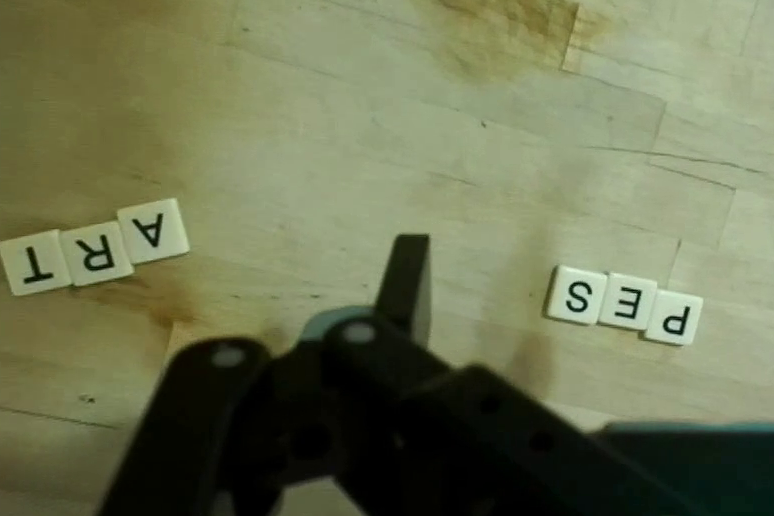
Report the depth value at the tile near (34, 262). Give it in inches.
It's roughly 9.3 in from the lens.

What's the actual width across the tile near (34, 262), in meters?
Roughly 0.019 m.

